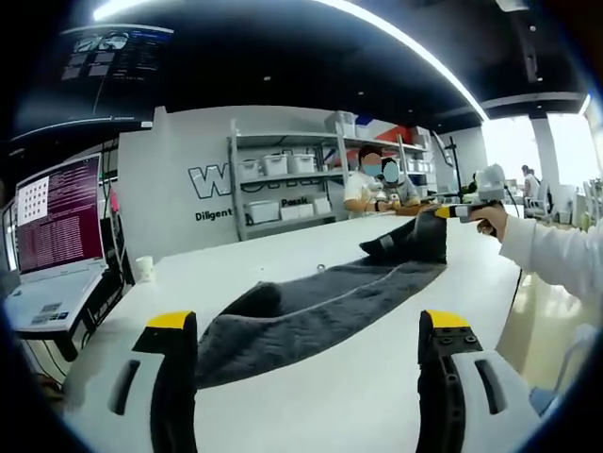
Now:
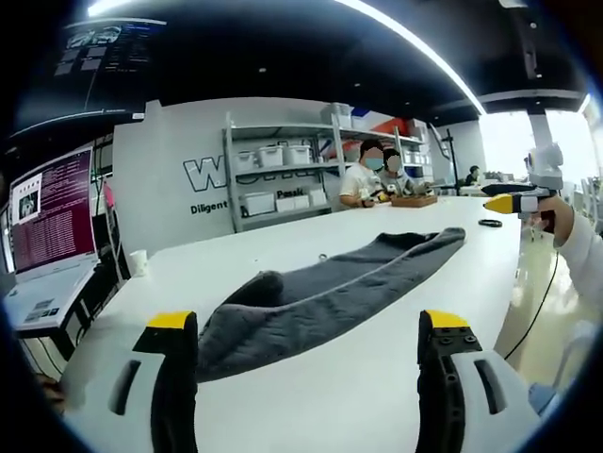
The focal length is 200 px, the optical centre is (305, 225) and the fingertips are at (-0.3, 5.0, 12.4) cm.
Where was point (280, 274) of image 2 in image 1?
[278, 285]
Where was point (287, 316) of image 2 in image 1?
[283, 327]
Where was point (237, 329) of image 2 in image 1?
[235, 339]
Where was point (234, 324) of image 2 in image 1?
[231, 334]
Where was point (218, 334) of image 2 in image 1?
[215, 344]
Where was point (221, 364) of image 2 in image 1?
[219, 372]
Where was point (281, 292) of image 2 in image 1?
[279, 302]
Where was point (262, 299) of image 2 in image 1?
[261, 309]
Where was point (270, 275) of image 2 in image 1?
[268, 285]
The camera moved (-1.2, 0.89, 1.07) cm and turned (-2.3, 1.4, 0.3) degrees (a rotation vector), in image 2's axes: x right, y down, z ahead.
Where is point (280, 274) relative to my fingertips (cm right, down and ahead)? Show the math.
Match in image 1: (278, 285)
Lens distortion: small
Without the rotation = (278, 285) rotated by (2.3, -1.4, -0.3) degrees = (274, 277)
Disparity in x = 274 − 280 = -6 px, too small to triangulate
Depth ≈ 33.1 cm
Right of the camera = (x − centre x) × depth ÷ focal length = (280 − 305) × 33.1 ÷ 200 = -4.1 cm
Down from the camera = (y − centre y) × depth ÷ focal length = (274 − 225) × 33.1 ÷ 200 = 8.1 cm
Offset = (right, down, depth) − fingertips = (-4.1, 8.1, 33.1) − (-0.3, 5.0, 12.4) = (-3.8, 3.1, 20.7) cm
Is that point where the fingertips would close? no
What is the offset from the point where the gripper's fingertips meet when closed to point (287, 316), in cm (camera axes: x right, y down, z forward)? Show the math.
Match in image 1: (283, 327)
Lens distortion: small
Without the rotation = (283, 327) rotated by (2.3, -1.4, -0.3) degrees = (279, 317)
Disparity in x = 279 − 287 = -8 px, too small to triangulate
Depth ≈ 27.8 cm
Right of the camera ≈ -2.6 cm
Down from the camera ≈ 13.6 cm
Offset = (right, down, depth) − fingertips = (-2.6, 13.6, 27.8) − (-0.3, 5.0, 12.4) = (-2.3, 8.6, 15.4) cm
Is that point where the fingertips would close? no
